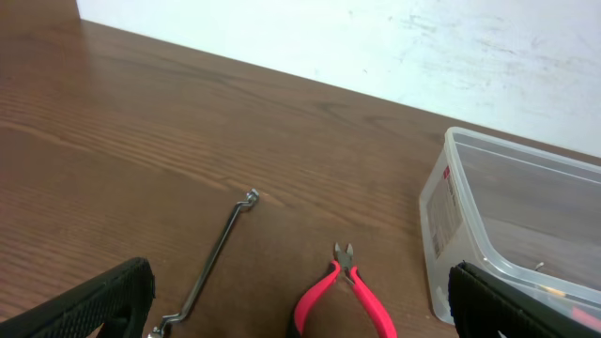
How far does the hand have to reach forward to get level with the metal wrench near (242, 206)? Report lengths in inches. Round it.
Around 8 in.

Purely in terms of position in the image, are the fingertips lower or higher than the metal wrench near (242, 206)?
Lower.

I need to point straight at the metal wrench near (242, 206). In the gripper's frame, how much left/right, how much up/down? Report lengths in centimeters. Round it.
6 cm left / 10 cm down.

